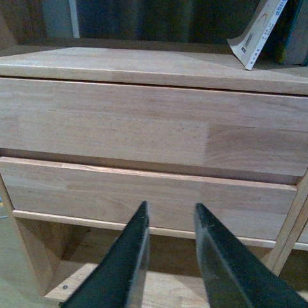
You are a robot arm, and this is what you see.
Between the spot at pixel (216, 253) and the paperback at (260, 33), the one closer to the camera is the spot at pixel (216, 253).
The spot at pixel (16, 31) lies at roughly 518 millimetres from the camera.
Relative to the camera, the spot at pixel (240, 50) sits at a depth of 445 millimetres.
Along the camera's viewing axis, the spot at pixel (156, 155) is 430 millimetres out.
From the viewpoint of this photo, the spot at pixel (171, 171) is 457 millimetres away.
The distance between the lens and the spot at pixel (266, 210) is 468 millimetres.
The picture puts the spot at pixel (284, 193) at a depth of 444 millimetres.
